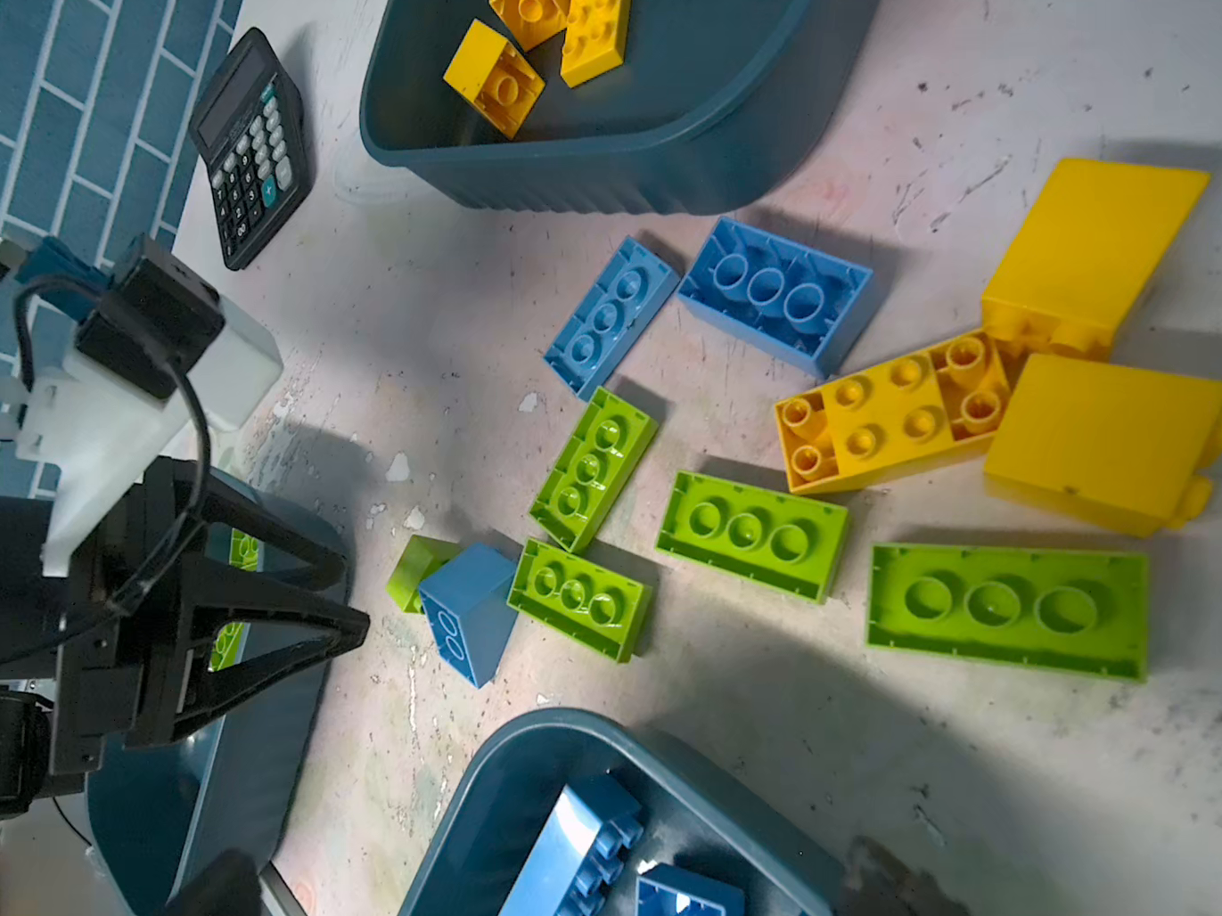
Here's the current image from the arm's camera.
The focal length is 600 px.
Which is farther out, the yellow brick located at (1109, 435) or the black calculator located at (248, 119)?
the black calculator

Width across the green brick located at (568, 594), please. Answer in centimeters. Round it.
roughly 3 cm

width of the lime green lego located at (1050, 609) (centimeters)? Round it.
roughly 3 cm

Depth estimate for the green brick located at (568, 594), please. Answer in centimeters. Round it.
roughly 26 cm

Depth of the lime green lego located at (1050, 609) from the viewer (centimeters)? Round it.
roughly 17 cm

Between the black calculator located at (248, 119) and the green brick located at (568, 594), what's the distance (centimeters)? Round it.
roughly 51 cm

